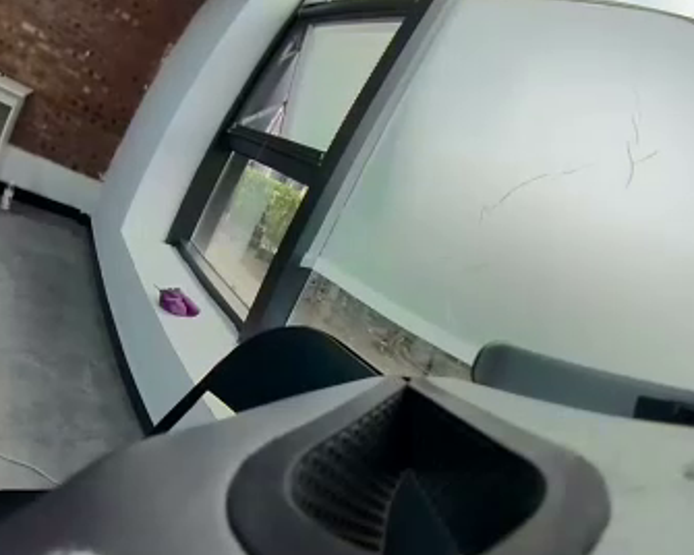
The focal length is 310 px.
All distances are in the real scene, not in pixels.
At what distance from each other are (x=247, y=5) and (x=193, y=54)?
0.430 meters

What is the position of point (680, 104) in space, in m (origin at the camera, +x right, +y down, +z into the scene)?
(0.830, -0.409, 0.435)

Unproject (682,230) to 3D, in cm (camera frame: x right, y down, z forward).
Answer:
(73.6, -7.3, 45.2)

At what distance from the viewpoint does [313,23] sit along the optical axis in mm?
1342

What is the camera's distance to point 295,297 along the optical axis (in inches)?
42.49

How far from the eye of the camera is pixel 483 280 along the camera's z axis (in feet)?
2.406

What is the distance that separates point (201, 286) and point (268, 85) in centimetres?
104.4

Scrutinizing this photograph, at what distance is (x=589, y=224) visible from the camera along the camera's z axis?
1.926 ft

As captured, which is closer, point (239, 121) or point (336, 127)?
point (336, 127)

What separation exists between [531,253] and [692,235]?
0.391 m

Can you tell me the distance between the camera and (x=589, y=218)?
1.928ft

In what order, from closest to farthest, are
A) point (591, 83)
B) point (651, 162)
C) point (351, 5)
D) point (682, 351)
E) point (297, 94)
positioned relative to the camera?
point (682, 351) → point (651, 162) → point (591, 83) → point (351, 5) → point (297, 94)

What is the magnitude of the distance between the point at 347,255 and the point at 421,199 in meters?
0.299

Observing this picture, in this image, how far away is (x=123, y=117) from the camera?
1865mm

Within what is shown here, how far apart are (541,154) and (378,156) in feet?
1.708

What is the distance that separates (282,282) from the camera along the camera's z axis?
3.335 feet

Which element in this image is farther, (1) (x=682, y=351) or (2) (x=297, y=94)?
(2) (x=297, y=94)

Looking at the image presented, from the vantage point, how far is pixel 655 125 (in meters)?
0.482

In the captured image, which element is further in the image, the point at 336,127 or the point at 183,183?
the point at 183,183

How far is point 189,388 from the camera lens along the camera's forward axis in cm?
79.6

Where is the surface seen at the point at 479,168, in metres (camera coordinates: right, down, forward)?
(0.360, -0.295, 0.767)

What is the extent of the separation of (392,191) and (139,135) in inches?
63.96

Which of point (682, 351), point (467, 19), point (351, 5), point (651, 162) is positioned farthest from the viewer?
point (351, 5)
